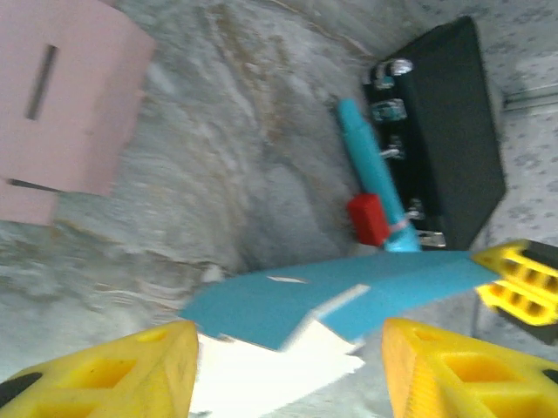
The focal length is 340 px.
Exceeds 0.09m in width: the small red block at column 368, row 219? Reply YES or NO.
NO

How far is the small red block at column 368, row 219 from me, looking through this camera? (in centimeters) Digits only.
41.0

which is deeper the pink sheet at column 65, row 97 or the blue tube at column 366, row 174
blue tube

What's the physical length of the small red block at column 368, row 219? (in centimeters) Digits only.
6.9

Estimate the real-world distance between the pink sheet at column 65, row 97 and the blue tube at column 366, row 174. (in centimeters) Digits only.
31.5

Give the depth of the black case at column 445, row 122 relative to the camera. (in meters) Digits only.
0.436

